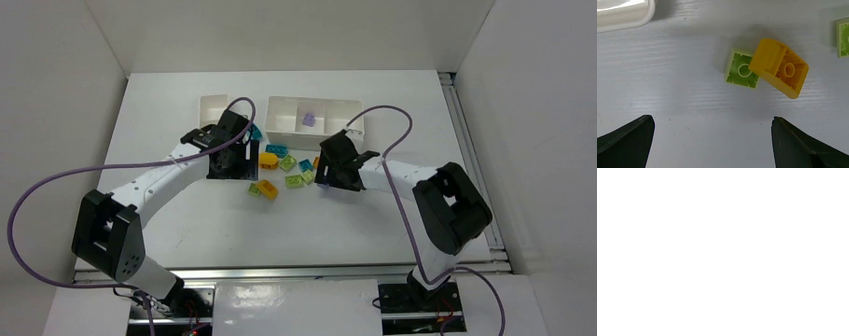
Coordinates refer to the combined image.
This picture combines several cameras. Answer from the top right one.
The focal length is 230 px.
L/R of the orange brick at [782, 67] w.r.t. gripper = right
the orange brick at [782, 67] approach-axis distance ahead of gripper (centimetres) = 7
